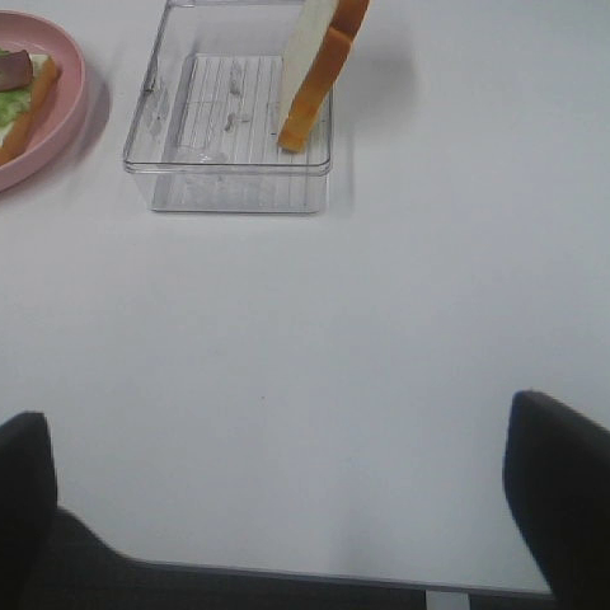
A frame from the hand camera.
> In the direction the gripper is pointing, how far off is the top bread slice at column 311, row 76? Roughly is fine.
Roughly 32 centimeters.
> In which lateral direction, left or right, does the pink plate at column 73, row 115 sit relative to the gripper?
The pink plate at column 73, row 115? left.
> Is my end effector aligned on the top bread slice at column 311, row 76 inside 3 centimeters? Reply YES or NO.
NO
